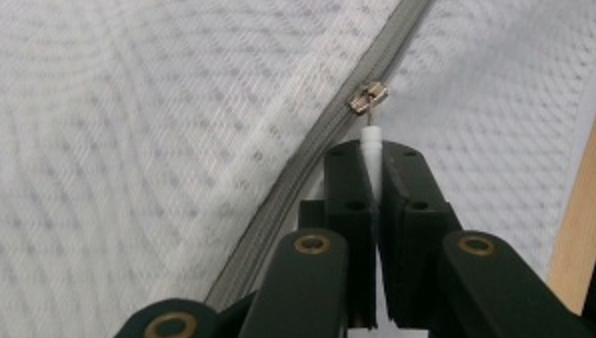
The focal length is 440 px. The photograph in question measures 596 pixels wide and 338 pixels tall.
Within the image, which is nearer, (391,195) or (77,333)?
(391,195)

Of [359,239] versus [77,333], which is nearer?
[359,239]

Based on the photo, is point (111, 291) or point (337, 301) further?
point (111, 291)

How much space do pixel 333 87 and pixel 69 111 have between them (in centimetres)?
7.9

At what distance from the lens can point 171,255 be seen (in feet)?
0.399

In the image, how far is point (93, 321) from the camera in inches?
4.54

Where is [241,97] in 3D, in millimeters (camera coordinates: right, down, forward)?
(-17, -22, 138)

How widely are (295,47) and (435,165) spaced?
6.3cm

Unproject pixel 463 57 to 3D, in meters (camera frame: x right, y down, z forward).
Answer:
(0.064, -0.044, 0.166)

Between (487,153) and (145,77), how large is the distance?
122 millimetres

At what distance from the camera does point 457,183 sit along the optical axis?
151 millimetres

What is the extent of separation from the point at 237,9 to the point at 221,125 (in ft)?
0.150

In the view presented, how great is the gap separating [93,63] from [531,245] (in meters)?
0.160

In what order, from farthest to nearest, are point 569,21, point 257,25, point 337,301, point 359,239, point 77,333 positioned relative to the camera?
point 569,21, point 257,25, point 77,333, point 359,239, point 337,301

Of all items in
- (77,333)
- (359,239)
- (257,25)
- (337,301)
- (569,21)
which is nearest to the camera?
(337,301)

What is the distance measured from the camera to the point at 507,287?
0.060 meters

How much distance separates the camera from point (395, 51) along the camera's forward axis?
0.517ft

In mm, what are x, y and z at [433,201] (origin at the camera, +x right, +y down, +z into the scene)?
(26, 6, 80)

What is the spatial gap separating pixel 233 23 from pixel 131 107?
4.4 centimetres

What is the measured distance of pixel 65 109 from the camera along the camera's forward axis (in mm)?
135

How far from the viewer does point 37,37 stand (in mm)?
143

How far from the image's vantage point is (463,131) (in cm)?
15.9

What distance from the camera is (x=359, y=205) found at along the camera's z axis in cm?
8.6
